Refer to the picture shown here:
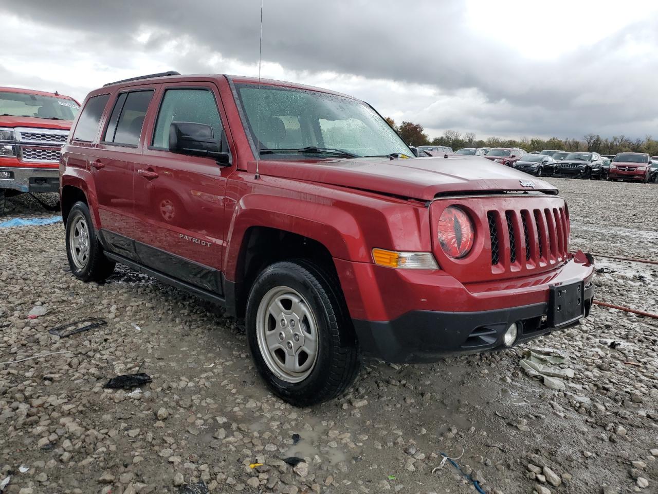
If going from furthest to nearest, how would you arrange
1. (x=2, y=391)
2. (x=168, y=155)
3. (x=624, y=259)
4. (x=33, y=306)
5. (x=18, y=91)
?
1. (x=18, y=91)
2. (x=624, y=259)
3. (x=33, y=306)
4. (x=168, y=155)
5. (x=2, y=391)

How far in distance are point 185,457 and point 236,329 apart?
160 cm

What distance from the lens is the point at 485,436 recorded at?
2.65 metres

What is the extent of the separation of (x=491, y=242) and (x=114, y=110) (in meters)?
3.56

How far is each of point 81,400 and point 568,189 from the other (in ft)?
69.1

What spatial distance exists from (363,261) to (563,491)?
1.36 metres

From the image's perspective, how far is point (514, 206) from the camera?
2.57m

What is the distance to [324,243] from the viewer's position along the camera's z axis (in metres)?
2.48

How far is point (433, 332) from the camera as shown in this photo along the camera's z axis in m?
2.30

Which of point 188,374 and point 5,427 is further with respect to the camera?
point 188,374

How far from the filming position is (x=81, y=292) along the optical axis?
4.68 metres

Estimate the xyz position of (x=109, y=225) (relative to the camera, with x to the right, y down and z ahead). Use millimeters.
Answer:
(-1885, -188, 4324)

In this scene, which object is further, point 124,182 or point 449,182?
point 124,182

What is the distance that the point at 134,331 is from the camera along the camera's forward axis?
3816 mm

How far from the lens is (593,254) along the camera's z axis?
22.8 ft

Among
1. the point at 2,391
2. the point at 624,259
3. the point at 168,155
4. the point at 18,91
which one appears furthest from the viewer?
the point at 18,91

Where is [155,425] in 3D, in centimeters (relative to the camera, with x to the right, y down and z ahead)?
(-90, 93, 261)

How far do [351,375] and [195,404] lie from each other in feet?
3.01

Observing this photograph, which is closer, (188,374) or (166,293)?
(188,374)

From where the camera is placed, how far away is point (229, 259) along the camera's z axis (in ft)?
10.1

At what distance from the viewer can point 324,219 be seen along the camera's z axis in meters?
2.48

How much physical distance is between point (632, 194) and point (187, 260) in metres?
19.3

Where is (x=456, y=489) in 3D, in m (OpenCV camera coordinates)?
(0.57, 1.08, 2.25)
